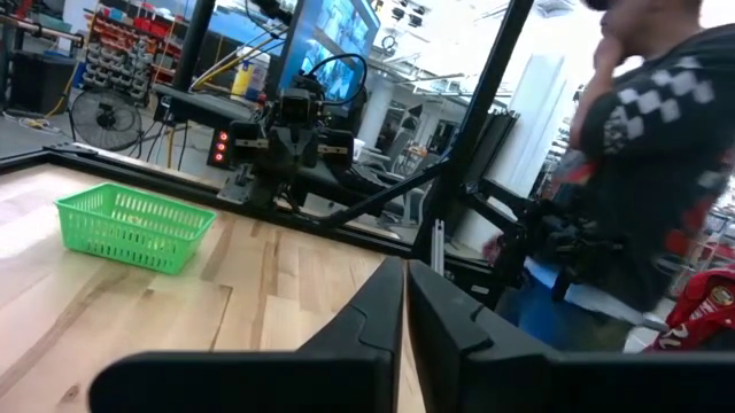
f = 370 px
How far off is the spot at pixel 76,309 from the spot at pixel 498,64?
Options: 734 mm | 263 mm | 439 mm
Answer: 734 mm
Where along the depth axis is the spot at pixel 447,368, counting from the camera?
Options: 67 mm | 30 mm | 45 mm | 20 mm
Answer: 67 mm
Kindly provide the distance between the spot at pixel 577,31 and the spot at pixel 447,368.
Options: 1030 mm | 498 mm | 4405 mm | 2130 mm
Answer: 4405 mm
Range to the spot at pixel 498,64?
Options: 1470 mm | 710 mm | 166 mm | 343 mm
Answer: 710 mm
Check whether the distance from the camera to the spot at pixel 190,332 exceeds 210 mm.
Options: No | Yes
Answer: Yes
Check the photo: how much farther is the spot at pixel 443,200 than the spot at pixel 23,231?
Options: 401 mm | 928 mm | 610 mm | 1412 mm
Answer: 401 mm
